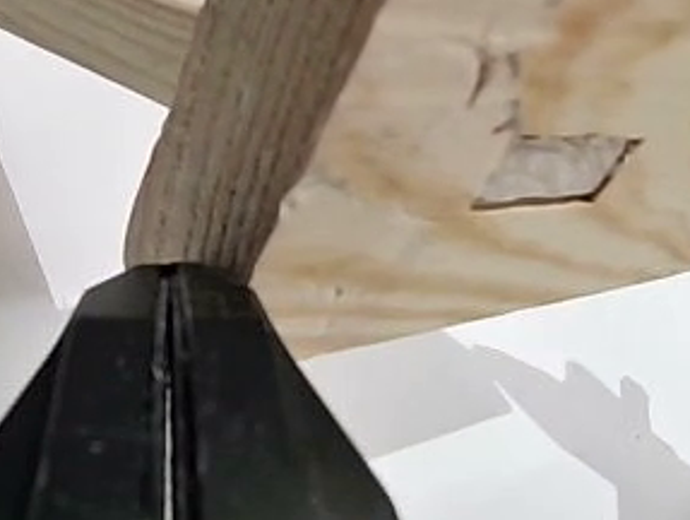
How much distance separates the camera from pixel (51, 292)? About 18.9cm
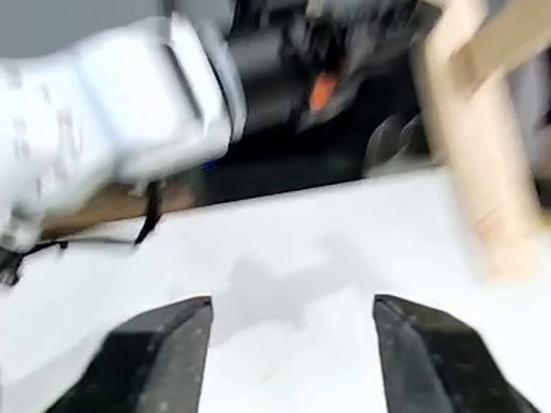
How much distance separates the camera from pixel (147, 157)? About 21.7cm
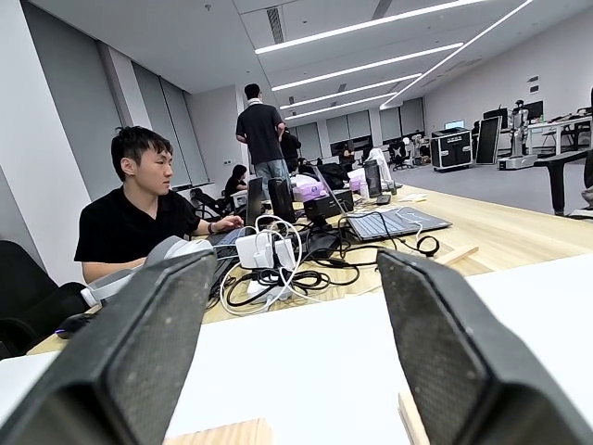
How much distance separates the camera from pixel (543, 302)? About 36.8cm
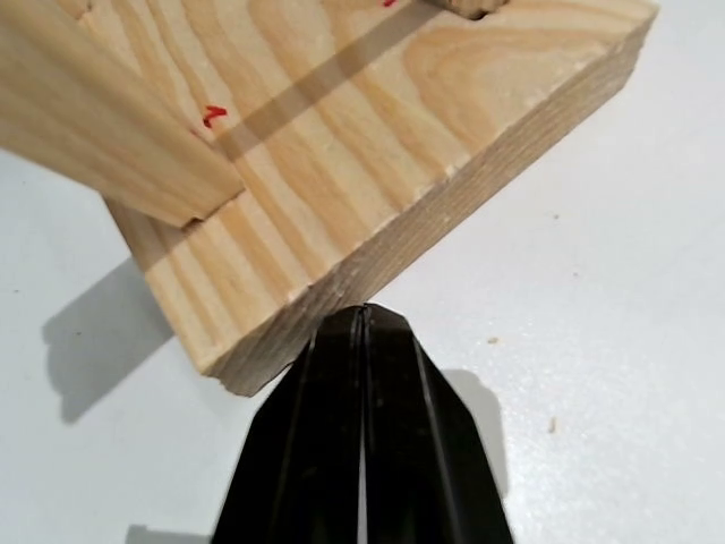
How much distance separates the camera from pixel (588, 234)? About 9.2cm
